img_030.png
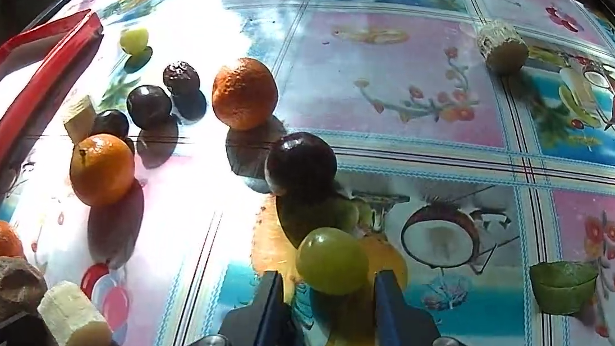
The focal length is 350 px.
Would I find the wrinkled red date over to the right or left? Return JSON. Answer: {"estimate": "left"}
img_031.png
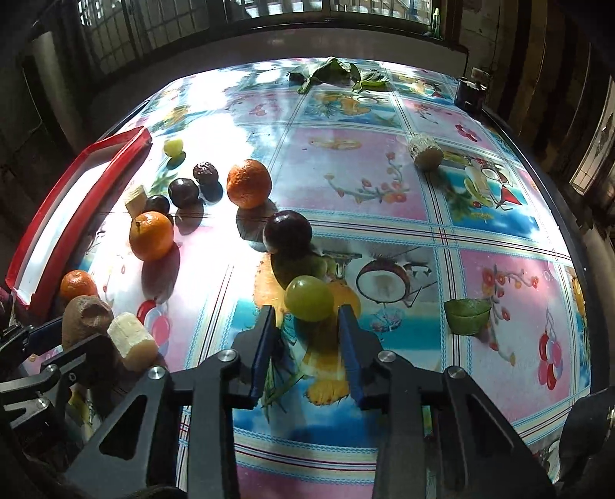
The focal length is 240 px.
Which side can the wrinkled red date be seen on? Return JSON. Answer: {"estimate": "left"}
